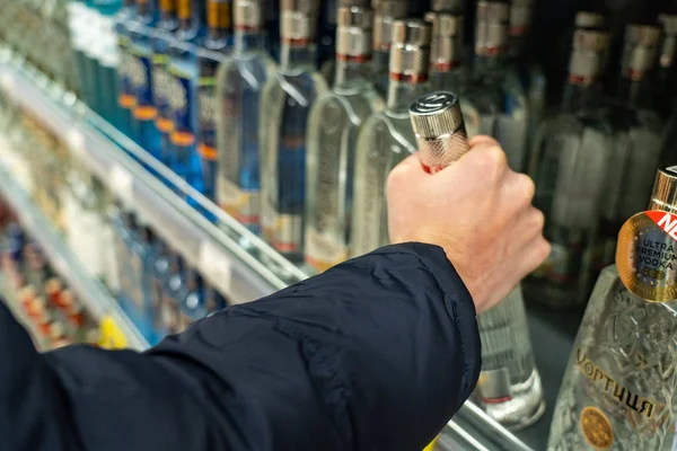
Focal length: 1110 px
The distance from the camera to the silver bottle cap at pixel [439, 129] is 79.3 centimeters.
The distance from the camera to the bottle with black cap at pixel [504, 318] is 89.0 centimeters.
The distance from the camera to the spot at [597, 122] is 97.5 centimeters.
